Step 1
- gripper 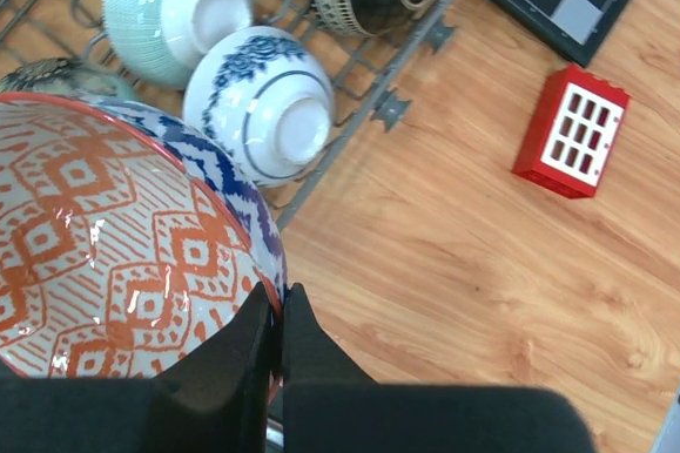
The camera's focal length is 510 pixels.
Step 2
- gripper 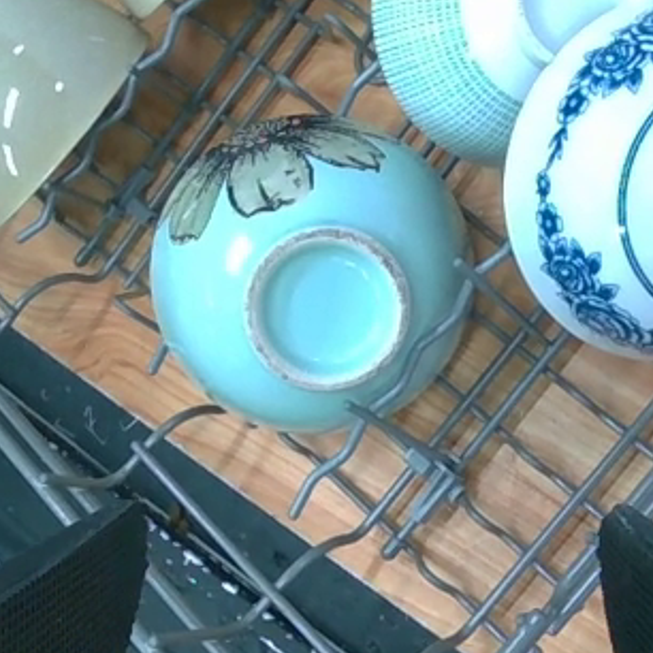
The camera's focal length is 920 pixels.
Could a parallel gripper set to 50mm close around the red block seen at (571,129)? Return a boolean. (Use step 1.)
False

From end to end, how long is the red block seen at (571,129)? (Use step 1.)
101mm

